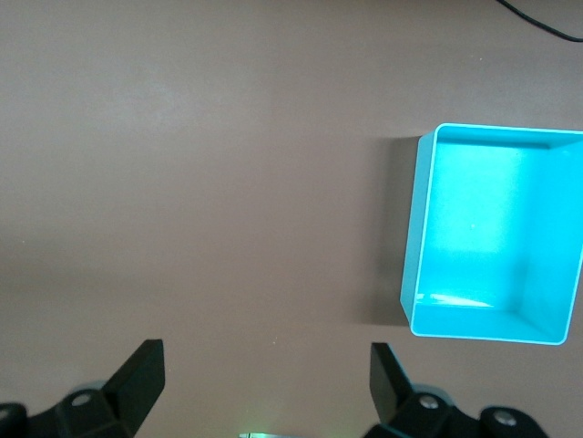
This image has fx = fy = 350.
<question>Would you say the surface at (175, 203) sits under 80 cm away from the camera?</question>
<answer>Yes.</answer>
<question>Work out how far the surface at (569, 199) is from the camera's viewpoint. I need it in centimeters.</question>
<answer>55.4 cm, roughly.</answer>
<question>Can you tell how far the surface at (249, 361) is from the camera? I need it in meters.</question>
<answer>Close to 0.676 m.</answer>
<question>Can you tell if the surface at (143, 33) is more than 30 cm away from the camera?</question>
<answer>Yes.</answer>
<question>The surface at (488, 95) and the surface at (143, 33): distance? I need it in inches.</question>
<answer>Looks like 22.9 in.</answer>
